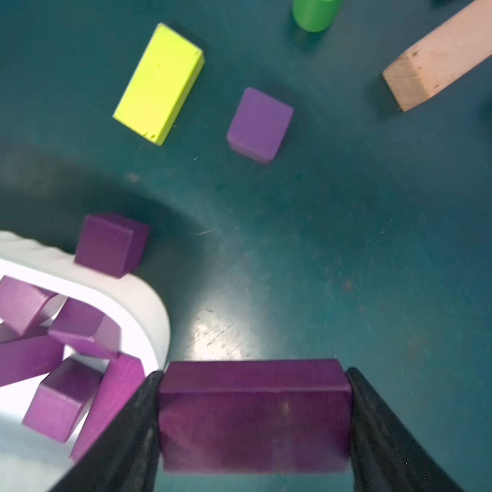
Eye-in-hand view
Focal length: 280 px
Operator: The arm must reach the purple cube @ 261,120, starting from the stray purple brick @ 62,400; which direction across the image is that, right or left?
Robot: Right
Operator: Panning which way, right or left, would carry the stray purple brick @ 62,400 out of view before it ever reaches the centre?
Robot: Right
